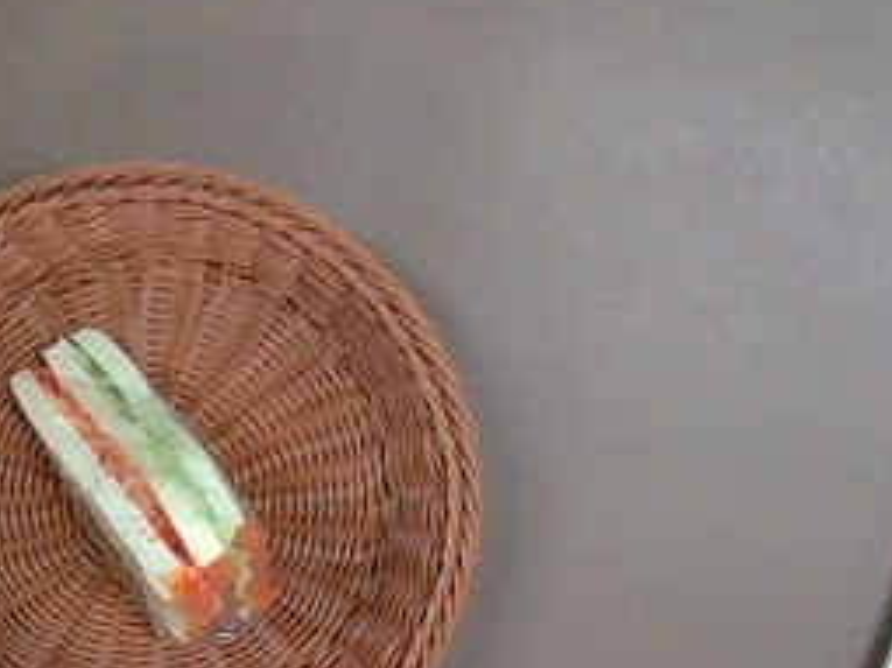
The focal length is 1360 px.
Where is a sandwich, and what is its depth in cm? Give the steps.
Position in the image: (155, 494)
Edges: (92, 519), (205, 449)
Size in pixels = √((205 − 92)² + (519 − 449)²) = 133 px
True size ≈ 5.5 cm
Distance = focal length × true size ÷ size in pixels = 1360 × 5.5 ÷ 133 = 56.2 cm
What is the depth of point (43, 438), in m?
0.591
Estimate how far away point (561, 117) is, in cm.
61.3
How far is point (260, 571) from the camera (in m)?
0.607
